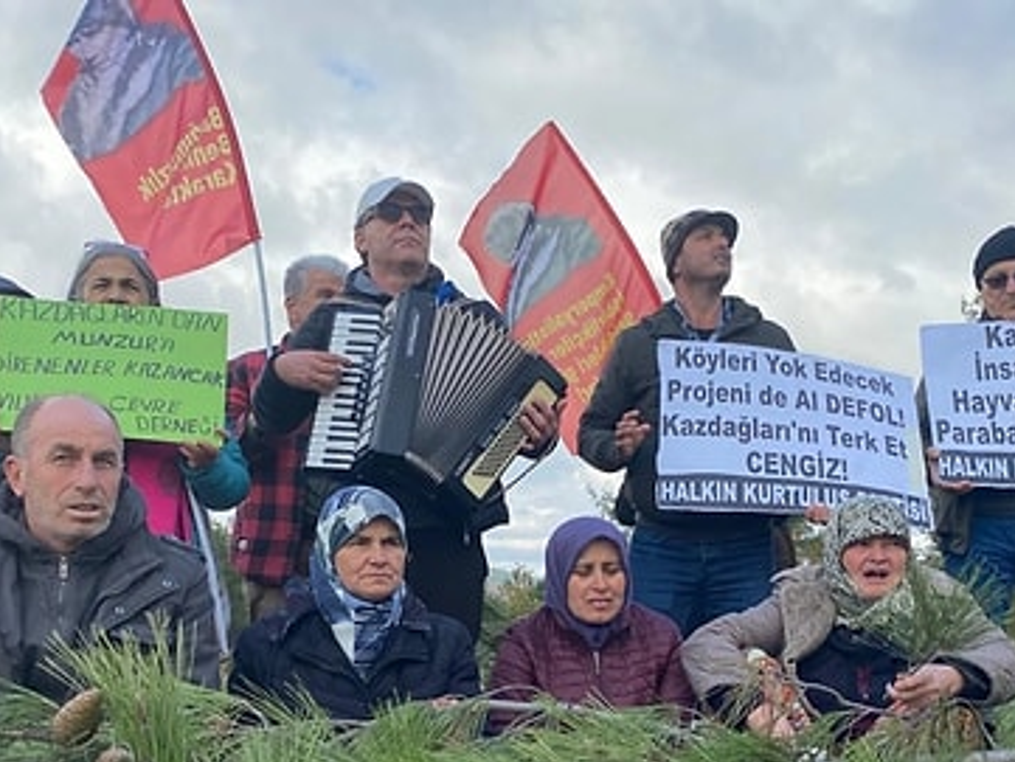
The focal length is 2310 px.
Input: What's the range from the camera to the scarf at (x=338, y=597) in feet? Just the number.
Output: 15.2
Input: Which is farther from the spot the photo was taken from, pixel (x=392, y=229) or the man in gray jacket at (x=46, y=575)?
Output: pixel (x=392, y=229)
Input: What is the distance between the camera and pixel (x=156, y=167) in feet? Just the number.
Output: 22.4
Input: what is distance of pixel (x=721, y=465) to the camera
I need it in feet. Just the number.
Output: 17.7
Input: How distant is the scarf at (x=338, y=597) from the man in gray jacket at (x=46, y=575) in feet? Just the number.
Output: 2.1
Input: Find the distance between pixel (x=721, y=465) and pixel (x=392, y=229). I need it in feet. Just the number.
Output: 3.1
